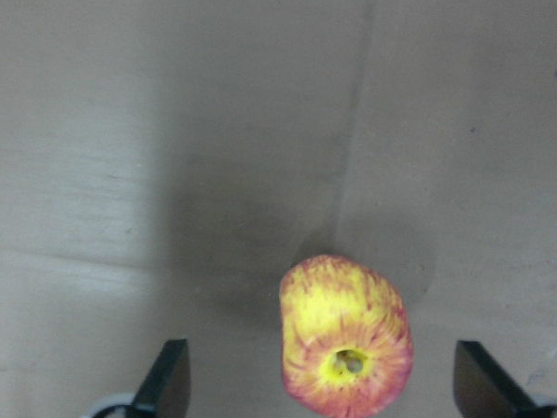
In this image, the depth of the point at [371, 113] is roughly 218mm.
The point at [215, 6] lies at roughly 205mm from the camera.
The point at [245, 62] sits 211mm from the camera.
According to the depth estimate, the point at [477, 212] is 230mm from the camera.
